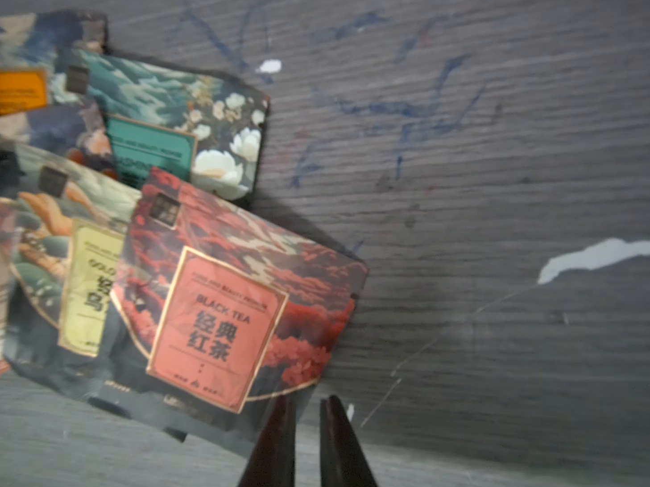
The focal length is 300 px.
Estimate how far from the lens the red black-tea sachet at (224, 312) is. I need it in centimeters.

Roughly 9.3 centimeters.

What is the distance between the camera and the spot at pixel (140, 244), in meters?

Around 0.091 meters.

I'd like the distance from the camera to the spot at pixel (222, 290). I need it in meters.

It's roughly 0.092 meters from the lens.

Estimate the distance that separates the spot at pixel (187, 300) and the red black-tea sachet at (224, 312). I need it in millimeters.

Around 12 millimeters.

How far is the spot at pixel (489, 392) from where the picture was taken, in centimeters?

It's 9.8 centimeters away.

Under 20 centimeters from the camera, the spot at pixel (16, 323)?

Yes

